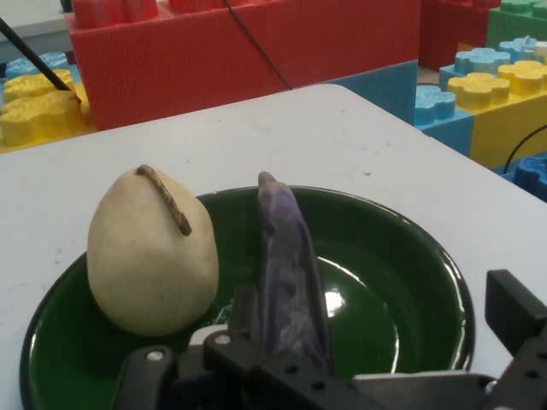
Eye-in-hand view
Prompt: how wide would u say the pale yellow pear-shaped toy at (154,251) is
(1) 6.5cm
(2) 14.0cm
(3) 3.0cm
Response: 1

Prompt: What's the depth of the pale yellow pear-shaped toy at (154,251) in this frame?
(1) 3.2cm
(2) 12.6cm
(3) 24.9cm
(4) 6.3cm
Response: 3

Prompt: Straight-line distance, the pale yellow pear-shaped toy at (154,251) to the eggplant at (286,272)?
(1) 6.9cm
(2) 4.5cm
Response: 1

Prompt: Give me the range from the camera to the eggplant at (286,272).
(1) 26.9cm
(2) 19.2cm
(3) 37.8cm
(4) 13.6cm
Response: 1

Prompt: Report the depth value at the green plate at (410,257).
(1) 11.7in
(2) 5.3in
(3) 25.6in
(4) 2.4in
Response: 1

